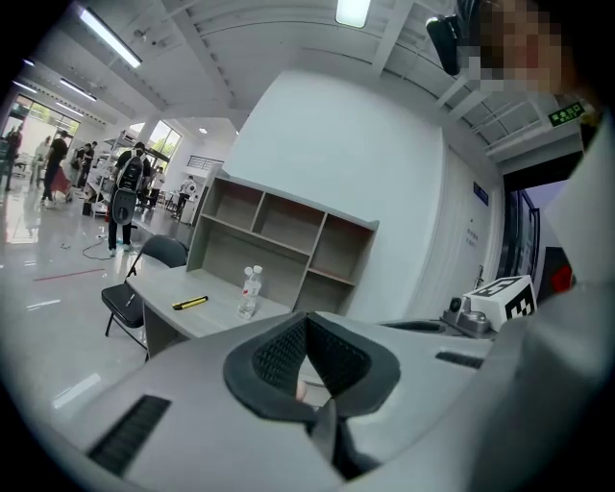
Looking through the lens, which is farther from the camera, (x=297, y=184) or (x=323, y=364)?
(x=297, y=184)

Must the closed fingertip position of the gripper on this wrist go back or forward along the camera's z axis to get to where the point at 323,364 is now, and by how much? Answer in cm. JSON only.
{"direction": "back", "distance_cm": 3.1}

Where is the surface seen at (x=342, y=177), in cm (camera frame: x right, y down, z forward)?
(20.2, -38.3, 76.6)

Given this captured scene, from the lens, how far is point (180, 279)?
58.5cm

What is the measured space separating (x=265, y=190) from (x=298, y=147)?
36.1 cm

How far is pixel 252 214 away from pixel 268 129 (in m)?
0.565

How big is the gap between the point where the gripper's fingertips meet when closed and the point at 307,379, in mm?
457

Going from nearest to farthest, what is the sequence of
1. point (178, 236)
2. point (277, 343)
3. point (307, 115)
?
point (277, 343) < point (307, 115) < point (178, 236)

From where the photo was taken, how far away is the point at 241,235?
79.5 cm

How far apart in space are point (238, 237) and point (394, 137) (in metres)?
1.194

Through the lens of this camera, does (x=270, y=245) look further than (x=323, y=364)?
Yes

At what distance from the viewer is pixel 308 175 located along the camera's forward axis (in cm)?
76.7

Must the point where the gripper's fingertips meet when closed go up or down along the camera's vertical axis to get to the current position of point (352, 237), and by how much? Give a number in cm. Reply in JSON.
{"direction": "up", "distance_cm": 9.1}

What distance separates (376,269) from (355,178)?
1.772 ft

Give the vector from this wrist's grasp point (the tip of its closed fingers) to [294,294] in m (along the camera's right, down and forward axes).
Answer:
(-0.080, 0.236, 0.699)

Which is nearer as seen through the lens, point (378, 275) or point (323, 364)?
point (323, 364)

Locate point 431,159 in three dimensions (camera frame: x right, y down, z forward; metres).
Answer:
(0.892, -0.606, 0.753)

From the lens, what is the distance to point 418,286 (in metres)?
0.791

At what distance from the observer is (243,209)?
0.794 meters

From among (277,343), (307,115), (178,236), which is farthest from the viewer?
(178,236)

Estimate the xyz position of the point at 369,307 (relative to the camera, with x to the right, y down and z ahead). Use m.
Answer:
(0.374, 0.375, 0.789)

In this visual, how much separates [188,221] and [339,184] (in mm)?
4684

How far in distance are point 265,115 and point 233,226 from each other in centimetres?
77.5

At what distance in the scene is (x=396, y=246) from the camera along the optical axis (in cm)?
77.6

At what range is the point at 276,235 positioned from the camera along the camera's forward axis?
79.8 cm

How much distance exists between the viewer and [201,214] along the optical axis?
2.161ft

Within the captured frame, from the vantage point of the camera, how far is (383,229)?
774mm
